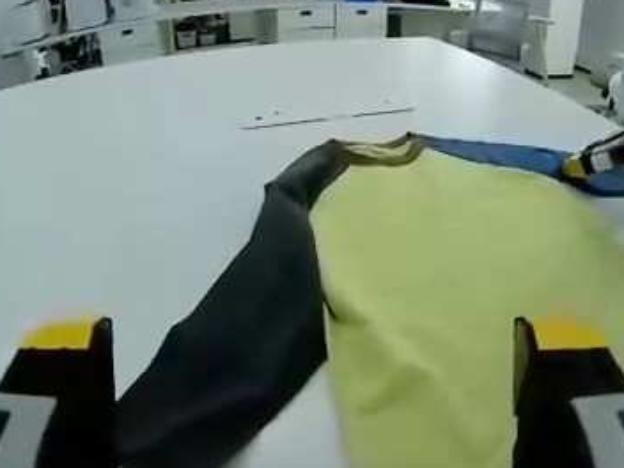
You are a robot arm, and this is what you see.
**Question:** camera to the white counter located at (80, 192) longer than camera to the garment located at (470, 280)?
**Answer:** Yes.

**Question:** I need the actual distance from the garment located at (470, 280) to the white counter located at (80, 192), not the on-screen one. No need to be exact.
**Answer:** Roughly 477 mm in a straight line.

**Question:** Quick one: depth of the surface at (31, 236)? No need to be exact.
**Answer:** It's 365 mm away.

**Question:** how about the surface at (46, 9), is it farther than 4000 mm from the camera
**Answer:** No.

**Question:** Nearer to camera: the surface at (530, 202), or the surface at (438, 330)?
**Answer:** I'd say the surface at (438, 330).

**Question:** Which is closer: the surface at (335, 36), the surface at (126, 275)?
**Answer:** The surface at (126, 275).

